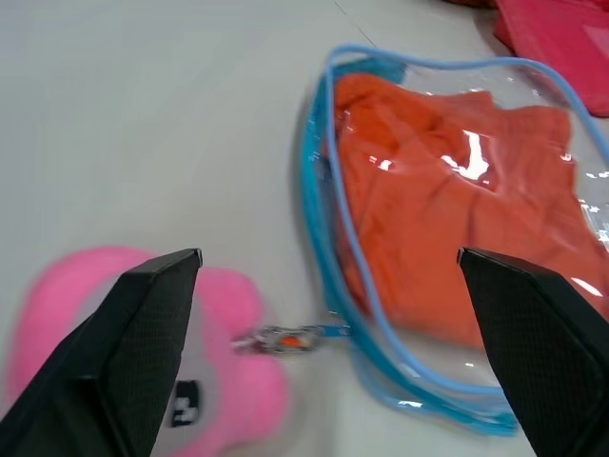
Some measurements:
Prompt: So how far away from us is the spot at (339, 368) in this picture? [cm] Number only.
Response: 17.2

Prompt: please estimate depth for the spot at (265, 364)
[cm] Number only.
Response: 14.8

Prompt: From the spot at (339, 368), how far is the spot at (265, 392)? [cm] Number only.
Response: 4.5

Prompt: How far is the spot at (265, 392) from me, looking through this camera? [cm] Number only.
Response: 13.8

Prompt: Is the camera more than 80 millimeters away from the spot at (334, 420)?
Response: yes

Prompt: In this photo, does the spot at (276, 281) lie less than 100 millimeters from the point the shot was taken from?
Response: no

